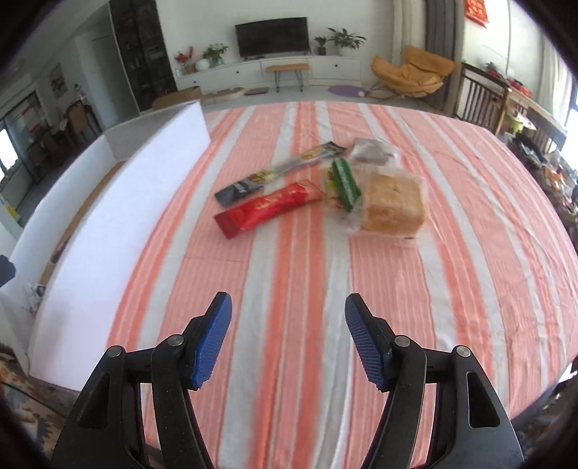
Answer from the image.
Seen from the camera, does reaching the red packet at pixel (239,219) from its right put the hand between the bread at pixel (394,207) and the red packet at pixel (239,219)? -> yes
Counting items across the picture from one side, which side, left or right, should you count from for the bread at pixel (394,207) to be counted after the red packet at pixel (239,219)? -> left
